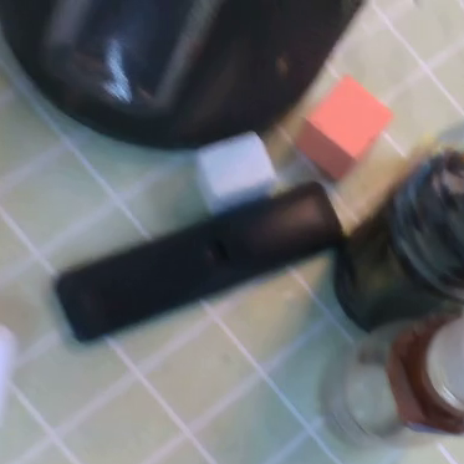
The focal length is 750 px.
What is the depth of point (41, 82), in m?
0.384
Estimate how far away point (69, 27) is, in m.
0.362
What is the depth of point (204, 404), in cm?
37.9
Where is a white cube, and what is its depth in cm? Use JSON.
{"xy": [235, 167], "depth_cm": 37.4}
